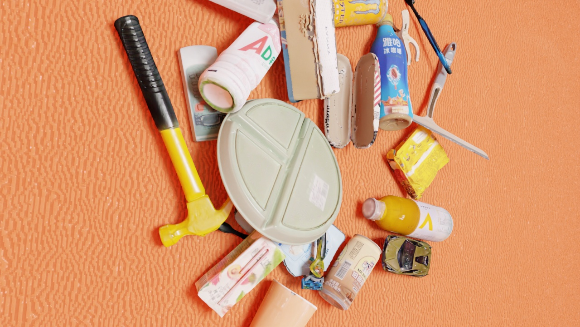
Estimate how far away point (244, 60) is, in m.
0.57
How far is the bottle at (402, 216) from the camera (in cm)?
75.5
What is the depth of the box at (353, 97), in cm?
69.6
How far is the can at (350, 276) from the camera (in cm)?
68.9
